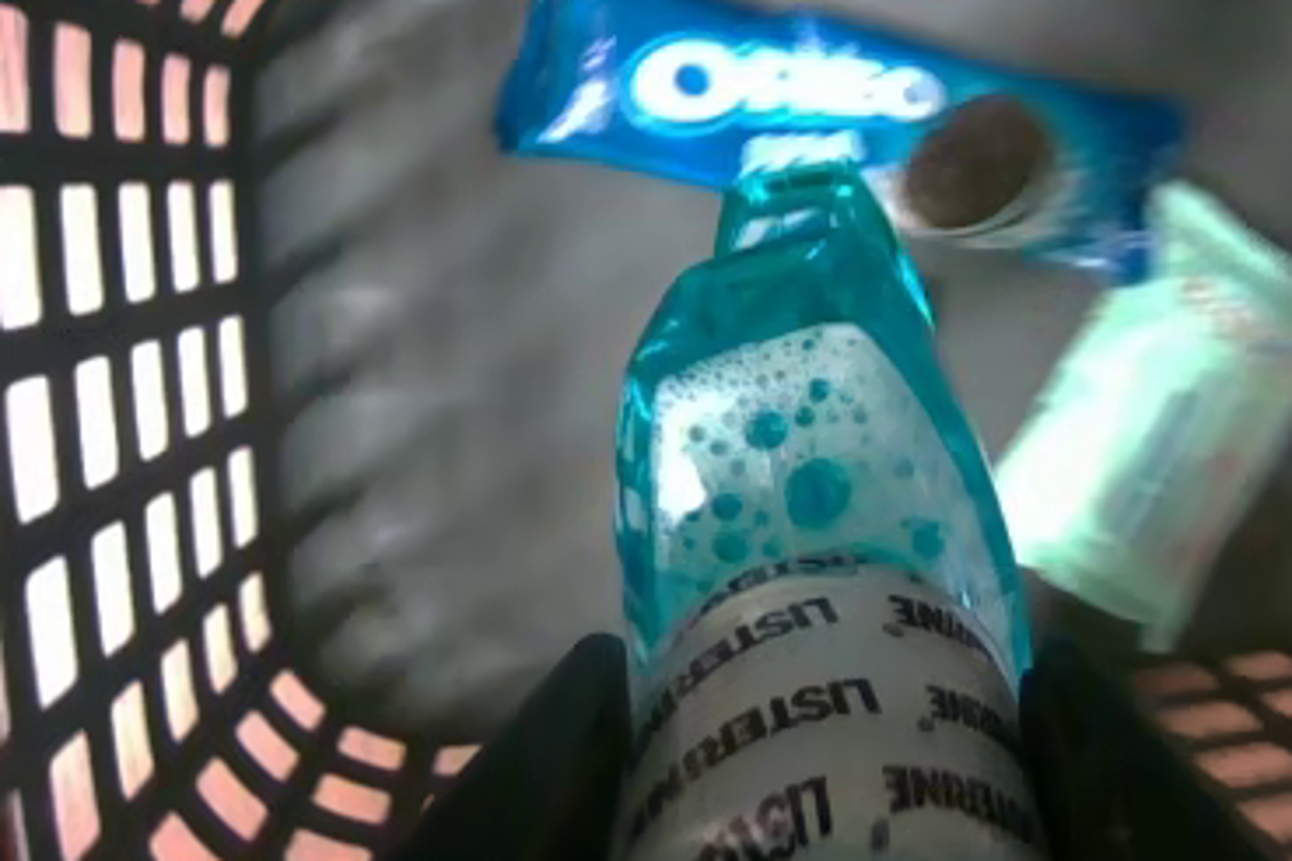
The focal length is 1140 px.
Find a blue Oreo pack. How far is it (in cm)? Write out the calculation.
Location: (702, 89)
Opposite edges: (527, 42), (1148, 185)
Apparent span = √((1148 - 527)² + (185 - 42)²) = 637 px
Actual span ≈ 18.7 cm
Depth = focal length × actual span / apparent span = 1140 × 18.7 / 637 = 33.5 cm
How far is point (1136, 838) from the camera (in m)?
0.065
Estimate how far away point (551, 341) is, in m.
0.338
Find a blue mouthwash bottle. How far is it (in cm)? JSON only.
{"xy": [803, 453], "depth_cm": 10.1}
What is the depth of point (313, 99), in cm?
31.6
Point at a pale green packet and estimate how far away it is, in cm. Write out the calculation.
Location: (1199, 362)
Opposite edges: (1057, 583), (1274, 248)
Apparent span = √((1274 - 1057)² + (583 - 248)²) = 399 px
Actual span ≈ 12.9 cm
Depth = focal length × actual span / apparent span = 1140 × 12.9 / 399 = 36.9 cm
